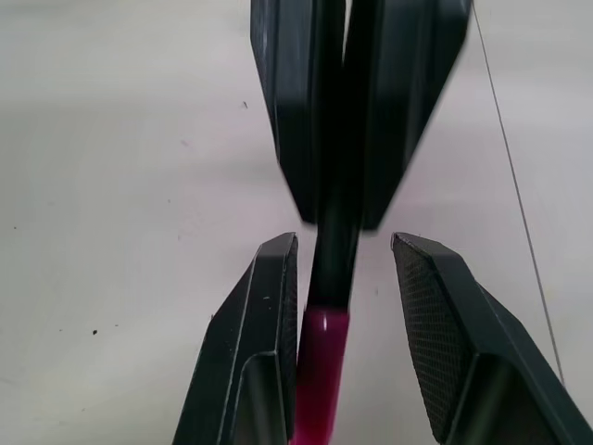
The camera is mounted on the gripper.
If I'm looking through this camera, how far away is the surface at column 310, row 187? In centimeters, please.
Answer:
approximately 7.9 centimeters
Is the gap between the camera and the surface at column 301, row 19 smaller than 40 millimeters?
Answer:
no
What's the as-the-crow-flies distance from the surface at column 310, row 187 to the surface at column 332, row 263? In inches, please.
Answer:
approximately 0.9 inches
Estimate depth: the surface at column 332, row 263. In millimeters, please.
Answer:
approximately 91 millimeters
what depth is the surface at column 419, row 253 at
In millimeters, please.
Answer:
approximately 77 millimeters
